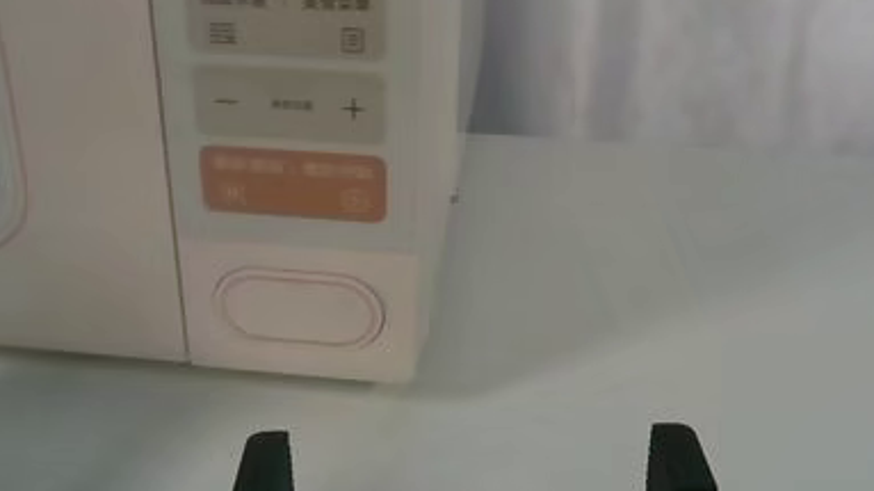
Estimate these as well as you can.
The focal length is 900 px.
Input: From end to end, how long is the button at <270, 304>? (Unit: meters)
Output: 0.058
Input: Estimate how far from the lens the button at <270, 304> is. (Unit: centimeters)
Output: 30.1
